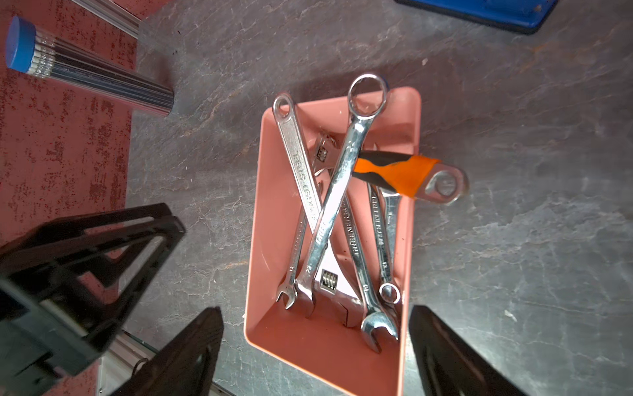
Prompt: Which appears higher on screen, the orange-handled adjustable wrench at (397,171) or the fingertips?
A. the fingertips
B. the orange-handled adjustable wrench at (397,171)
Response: B

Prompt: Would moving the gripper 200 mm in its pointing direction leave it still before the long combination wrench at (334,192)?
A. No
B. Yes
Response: A

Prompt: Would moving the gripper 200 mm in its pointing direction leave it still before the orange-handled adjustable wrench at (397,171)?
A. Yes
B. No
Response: B

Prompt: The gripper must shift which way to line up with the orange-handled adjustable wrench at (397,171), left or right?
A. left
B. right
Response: B

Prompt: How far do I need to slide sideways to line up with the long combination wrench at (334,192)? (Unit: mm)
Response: 20 mm to the right

